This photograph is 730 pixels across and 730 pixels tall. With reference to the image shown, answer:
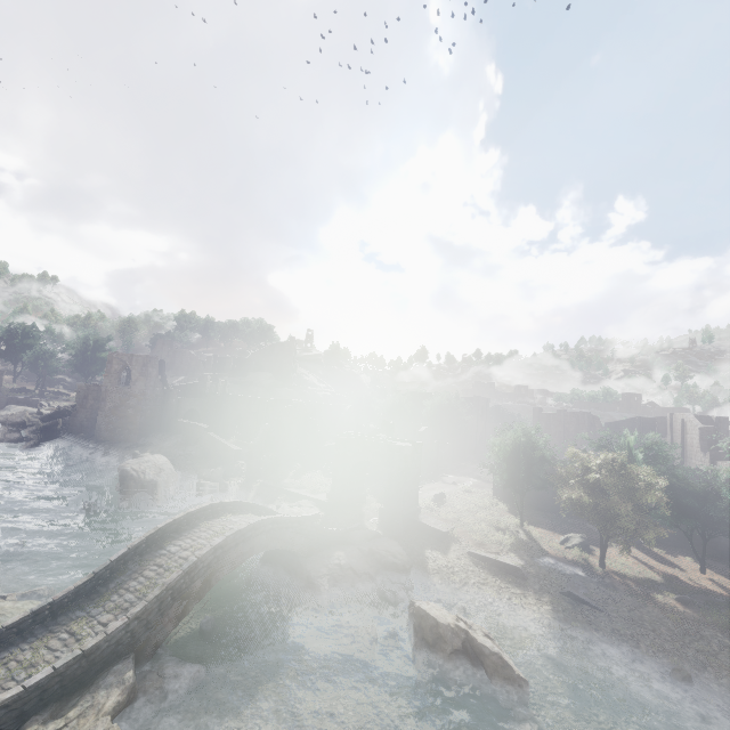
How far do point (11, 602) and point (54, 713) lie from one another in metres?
6.90

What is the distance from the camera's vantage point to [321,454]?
47219 millimetres

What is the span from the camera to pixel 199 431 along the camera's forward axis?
1774 inches

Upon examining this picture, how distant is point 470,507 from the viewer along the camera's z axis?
117ft

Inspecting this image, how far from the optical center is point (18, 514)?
1069 inches

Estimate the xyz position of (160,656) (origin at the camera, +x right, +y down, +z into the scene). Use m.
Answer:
(-8.08, 11.50, 14.41)

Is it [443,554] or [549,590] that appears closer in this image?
[549,590]

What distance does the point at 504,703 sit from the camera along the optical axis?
50.0 ft

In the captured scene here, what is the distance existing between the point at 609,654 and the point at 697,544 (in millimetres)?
23228

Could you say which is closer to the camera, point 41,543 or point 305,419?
point 41,543

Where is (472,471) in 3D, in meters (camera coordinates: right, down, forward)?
(17.36, 17.18, 58.78)

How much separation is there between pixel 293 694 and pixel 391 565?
1008 centimetres

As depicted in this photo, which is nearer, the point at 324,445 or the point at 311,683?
the point at 311,683

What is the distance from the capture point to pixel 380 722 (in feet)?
44.8

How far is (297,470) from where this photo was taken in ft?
134

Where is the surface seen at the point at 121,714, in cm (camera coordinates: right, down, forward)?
(-782, 1122, 1172)

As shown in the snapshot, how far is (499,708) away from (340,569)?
987 centimetres

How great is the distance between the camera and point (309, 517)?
1086 inches

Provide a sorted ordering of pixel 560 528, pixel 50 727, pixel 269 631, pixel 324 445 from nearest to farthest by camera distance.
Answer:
pixel 50 727, pixel 269 631, pixel 560 528, pixel 324 445

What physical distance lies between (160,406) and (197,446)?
11.0m

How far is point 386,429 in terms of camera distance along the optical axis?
43.0 meters

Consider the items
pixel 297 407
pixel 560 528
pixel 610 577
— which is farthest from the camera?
pixel 297 407

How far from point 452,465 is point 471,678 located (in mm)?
47797
